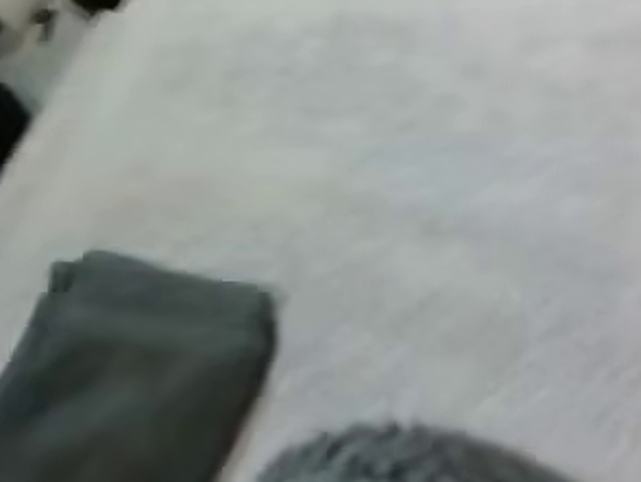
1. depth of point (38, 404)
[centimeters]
about 63.8 cm
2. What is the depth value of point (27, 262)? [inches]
about 29.5 in
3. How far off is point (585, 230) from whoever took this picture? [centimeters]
about 58.7 cm
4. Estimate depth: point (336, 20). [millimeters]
about 732 mm
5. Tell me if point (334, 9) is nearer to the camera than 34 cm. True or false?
false
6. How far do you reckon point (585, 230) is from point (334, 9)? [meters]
about 0.222 m
